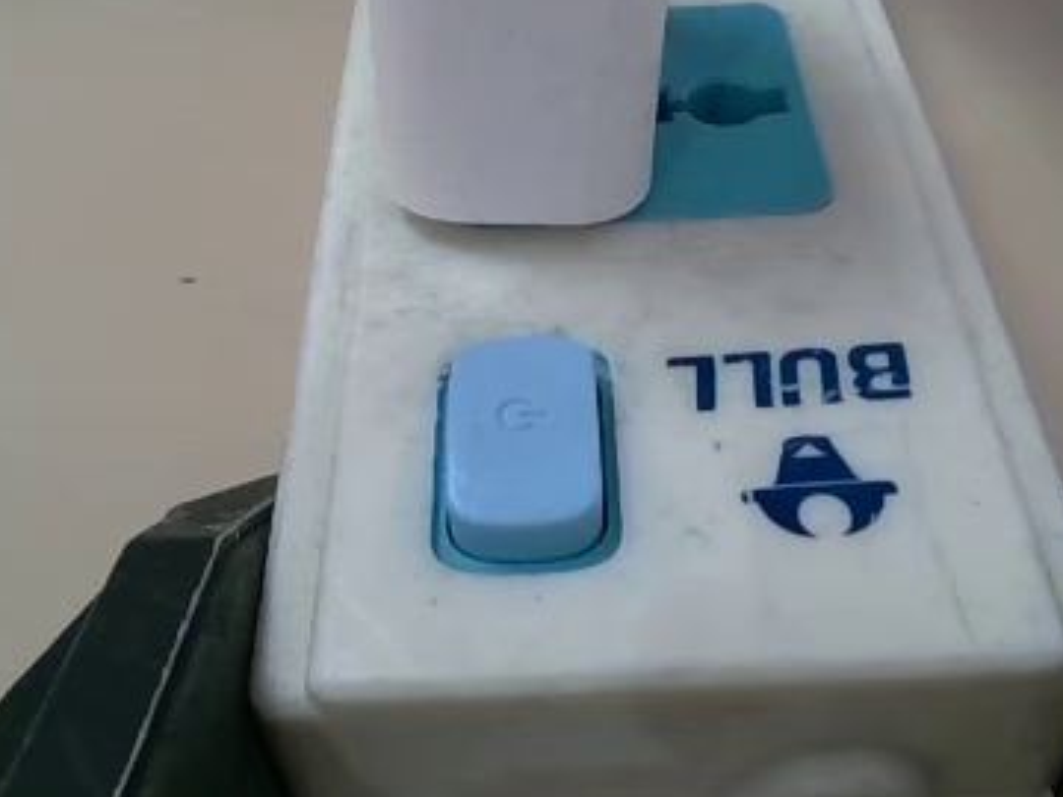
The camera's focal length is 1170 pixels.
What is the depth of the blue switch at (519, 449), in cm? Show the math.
True size ≈ 1.1 cm
Edges: (442, 453), (604, 445)
Size in pixels = sqrt((604 - 442)^2 + (453 - 445)^2) = 162 px
Depth = focal length * true size / size in pixels = 1170 * 1.1 / 162 = 7.9 cm
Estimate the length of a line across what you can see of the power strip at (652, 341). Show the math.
True size ≈ 5.7 cm
Edges: (286, 478), (964, 226)
Size in pixels = sqrt((964 - 286)^2 + (478 - 226)^2) = 723 px
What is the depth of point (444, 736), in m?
0.073
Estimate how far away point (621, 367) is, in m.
0.087
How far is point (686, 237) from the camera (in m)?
0.095
